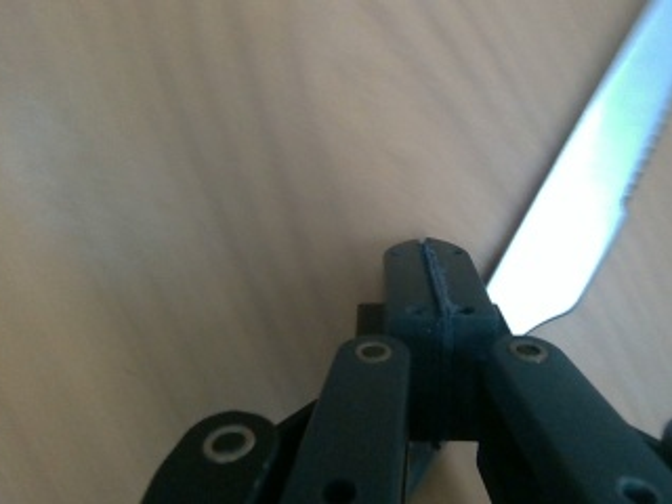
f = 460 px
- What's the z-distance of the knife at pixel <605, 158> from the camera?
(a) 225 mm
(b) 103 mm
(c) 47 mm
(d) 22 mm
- b
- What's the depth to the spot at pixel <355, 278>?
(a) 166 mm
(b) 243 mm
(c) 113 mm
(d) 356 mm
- c
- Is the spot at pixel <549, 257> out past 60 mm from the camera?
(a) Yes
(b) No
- a
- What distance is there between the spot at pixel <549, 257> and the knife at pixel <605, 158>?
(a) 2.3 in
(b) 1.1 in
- b
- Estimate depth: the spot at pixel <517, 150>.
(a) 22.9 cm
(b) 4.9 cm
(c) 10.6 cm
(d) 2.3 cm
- c
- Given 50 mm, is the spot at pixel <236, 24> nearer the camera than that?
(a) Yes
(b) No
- b
